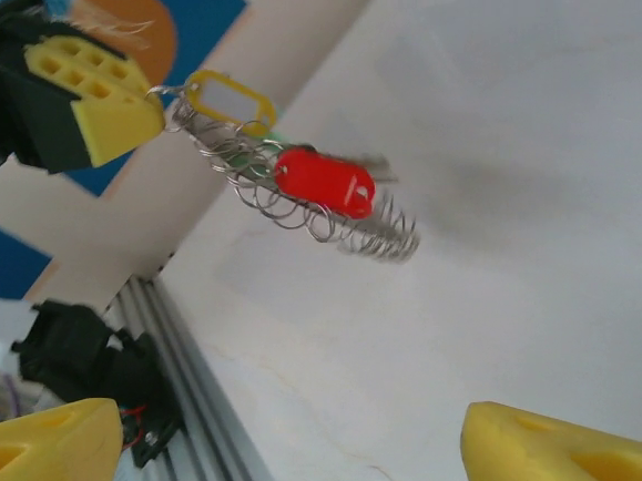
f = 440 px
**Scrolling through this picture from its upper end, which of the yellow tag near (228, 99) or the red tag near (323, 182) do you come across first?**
The yellow tag.

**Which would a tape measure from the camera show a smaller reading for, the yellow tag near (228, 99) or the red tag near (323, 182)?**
The red tag.

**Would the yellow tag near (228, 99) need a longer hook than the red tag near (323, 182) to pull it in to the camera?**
Yes.

